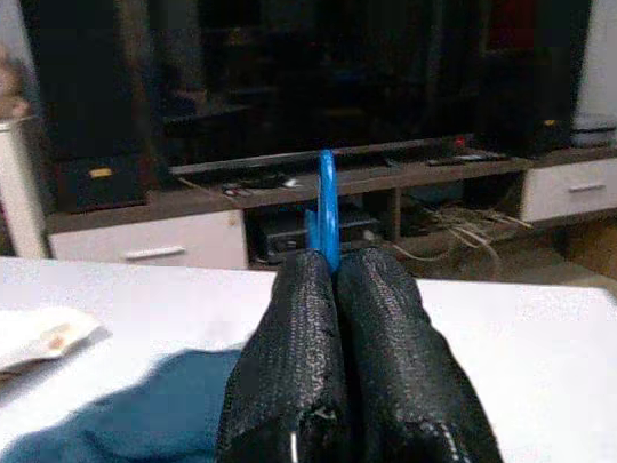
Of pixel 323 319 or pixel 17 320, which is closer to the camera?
pixel 323 319

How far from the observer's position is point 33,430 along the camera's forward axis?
369 millimetres

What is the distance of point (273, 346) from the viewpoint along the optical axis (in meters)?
0.065

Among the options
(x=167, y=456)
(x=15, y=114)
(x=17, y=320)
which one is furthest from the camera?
(x=15, y=114)

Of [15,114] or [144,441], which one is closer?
[144,441]

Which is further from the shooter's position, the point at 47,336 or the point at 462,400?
the point at 47,336

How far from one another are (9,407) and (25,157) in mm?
1026

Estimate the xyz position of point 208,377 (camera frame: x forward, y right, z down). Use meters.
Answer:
(0.343, -0.075, 0.110)

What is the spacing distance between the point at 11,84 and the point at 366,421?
1615 millimetres

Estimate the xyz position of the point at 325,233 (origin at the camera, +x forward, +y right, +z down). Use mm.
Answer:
(108, 4, 1)

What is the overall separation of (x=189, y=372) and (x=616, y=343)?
1.265ft

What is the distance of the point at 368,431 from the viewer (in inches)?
2.39

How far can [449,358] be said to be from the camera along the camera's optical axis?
6.6 centimetres

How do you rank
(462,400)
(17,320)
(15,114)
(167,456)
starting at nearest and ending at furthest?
(462,400), (167,456), (17,320), (15,114)

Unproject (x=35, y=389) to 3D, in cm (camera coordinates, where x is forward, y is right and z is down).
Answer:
(41.7, -25.2, 14.6)

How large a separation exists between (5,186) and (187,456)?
3.872ft

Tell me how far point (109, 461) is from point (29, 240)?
3.702 feet

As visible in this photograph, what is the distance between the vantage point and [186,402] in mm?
318

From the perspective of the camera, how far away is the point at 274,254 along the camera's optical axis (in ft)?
4.668

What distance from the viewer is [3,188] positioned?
1176 millimetres

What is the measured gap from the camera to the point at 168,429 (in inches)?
11.78

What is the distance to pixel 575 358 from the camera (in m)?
0.413

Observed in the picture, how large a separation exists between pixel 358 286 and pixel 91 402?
1.270 ft
